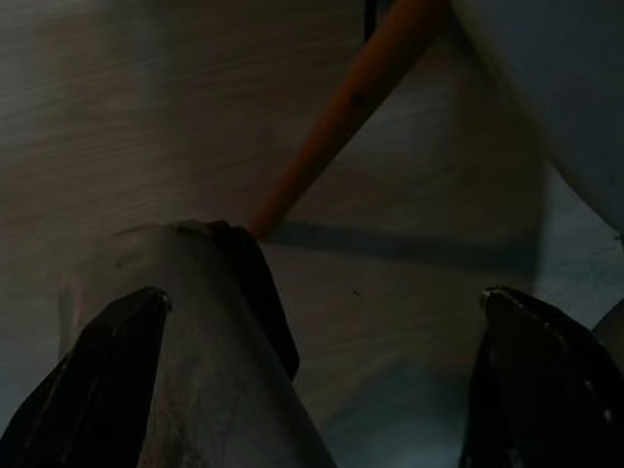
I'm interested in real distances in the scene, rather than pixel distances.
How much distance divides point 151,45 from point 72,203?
0.145 metres

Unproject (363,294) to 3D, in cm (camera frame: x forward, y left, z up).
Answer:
(46.1, -4.4, -5.3)

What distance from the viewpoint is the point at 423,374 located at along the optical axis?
18.70 inches

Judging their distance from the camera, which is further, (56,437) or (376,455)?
(376,455)

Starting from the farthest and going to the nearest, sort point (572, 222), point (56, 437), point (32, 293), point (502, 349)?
point (572, 222) → point (32, 293) → point (502, 349) → point (56, 437)

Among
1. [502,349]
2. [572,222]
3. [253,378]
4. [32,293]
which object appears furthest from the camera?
[572,222]

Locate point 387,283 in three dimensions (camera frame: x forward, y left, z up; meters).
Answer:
(0.468, -0.066, -0.043)

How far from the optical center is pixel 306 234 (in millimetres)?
452

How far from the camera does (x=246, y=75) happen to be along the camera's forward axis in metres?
0.451

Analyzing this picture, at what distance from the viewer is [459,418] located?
0.484 metres

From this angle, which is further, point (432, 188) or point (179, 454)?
point (432, 188)

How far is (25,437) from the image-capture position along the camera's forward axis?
0.220 feet

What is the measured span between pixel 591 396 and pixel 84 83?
43.8cm

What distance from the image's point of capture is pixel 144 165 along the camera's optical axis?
0.428 m

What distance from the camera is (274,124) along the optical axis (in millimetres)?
452

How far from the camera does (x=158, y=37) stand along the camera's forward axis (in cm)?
44.0

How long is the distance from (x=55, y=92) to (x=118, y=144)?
0.212 ft

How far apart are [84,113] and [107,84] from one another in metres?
0.030

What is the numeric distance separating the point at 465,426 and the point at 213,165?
12.72 inches

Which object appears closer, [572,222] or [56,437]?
[56,437]

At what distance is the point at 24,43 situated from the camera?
1.380 ft

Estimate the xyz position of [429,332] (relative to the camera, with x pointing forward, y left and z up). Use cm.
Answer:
(47.8, -10.5, -8.8)

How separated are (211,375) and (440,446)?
1.339 feet
